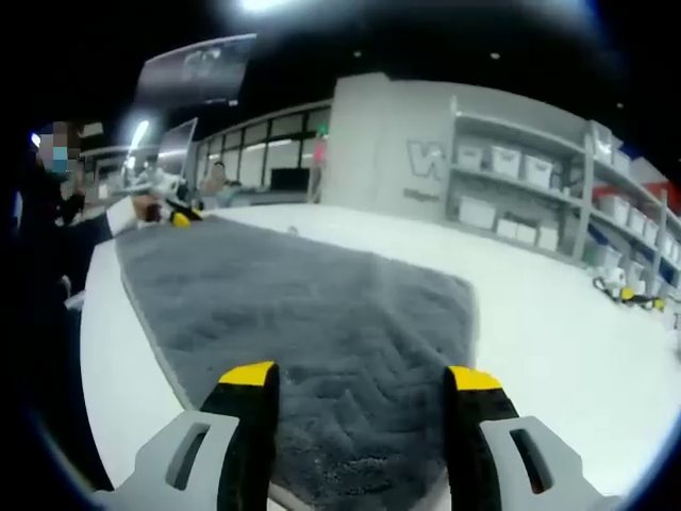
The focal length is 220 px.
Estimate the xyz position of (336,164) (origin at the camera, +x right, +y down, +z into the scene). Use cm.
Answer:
(-24.9, -136.4, 286.8)

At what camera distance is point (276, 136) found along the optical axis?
374.0 centimetres

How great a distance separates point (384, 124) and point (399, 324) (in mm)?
3062

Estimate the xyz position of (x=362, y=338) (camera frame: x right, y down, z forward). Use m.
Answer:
(0.005, 0.052, 0.155)

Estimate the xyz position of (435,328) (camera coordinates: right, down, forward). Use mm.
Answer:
(67, 53, 174)

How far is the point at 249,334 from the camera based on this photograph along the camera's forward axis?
0.142m

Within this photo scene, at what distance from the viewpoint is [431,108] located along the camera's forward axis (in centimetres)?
225.0

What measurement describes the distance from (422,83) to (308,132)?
216.4 centimetres

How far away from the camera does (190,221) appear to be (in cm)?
49.2

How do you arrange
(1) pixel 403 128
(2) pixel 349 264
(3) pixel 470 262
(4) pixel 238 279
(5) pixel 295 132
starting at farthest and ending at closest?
(5) pixel 295 132, (1) pixel 403 128, (3) pixel 470 262, (2) pixel 349 264, (4) pixel 238 279

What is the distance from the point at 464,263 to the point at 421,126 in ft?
8.791

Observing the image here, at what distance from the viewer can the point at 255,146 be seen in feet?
13.012

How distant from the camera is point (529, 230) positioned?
5.937 feet

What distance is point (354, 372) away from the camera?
12.3 centimetres

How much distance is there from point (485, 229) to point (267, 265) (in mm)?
2313

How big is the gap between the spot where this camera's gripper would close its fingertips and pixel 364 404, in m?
0.032

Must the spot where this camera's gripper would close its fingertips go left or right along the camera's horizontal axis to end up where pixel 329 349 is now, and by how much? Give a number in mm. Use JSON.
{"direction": "left", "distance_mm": 28}

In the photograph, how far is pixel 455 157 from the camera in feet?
6.234

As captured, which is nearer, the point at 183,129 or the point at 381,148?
the point at 183,129

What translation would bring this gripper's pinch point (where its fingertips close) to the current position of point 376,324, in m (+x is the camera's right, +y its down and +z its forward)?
(0.005, -0.009, 0.045)

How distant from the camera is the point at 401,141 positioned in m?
2.534

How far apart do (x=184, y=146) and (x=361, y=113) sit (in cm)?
266.6

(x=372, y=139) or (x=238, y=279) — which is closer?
(x=238, y=279)

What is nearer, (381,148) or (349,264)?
(349,264)

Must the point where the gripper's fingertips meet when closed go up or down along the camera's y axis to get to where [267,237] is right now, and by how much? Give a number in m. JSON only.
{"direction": "up", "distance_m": 0.105}

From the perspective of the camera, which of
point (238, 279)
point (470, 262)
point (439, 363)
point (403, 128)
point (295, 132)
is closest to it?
point (439, 363)

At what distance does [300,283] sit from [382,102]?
3.156 m
